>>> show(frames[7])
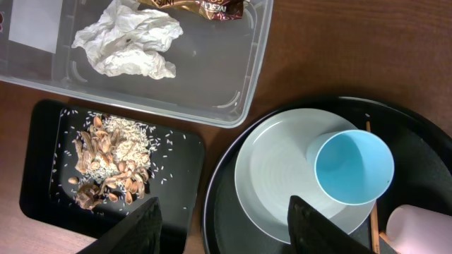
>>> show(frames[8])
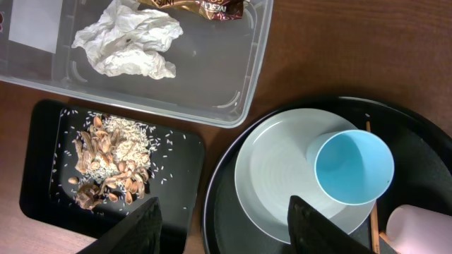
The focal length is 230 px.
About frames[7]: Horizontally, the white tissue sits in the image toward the left.
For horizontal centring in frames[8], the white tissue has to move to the right.
